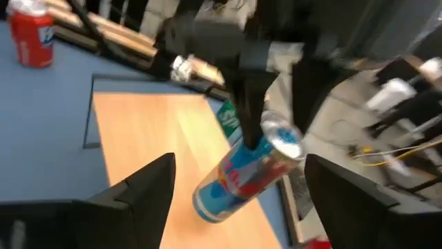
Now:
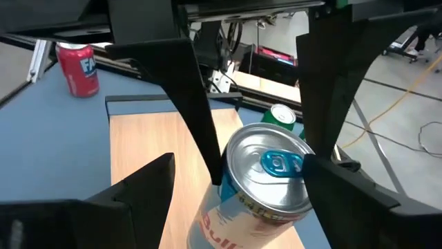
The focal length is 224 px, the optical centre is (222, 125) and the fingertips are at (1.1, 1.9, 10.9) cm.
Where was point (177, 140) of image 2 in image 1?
[158, 120]
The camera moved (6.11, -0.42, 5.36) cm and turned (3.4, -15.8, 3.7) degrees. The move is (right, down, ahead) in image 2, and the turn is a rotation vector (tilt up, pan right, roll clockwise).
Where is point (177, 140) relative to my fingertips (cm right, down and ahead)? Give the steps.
Match in image 1: (158, 120)
Lens distortion: small
With the camera's turn undone = (158, 120) rotated by (-3.4, 15.8, -3.7) degrees = (222, 135)
Disparity in x = 222 - 177 = 45 px
Pixels from centre = 222 - 222 = 0 px
Depth = (focal length × move right - pixels from centre × move ahead) / disparity = (224 × 6.11 - 0 × 5.36) / 45 = (1368.64 - 0) / 45 = 1368.64 / 45 = 30.4 cm
Right of the camera = (x - centre x) × depth / focal length = (177 - 222) × 30.4 / 224 = -6.1 cm
Down from the camera = (y - centre y) × depth / focal length = (140 - 125) × 30.4 / 224 = 2.0 cm
From the fingertips = (right, down, depth) - fingertips = (-6.1, 2.0, 30.4) - (1.1, 1.9, 10.9) = (-7.2, 0.1, 19.5) cm
Would closing now pinch that exact spot? no
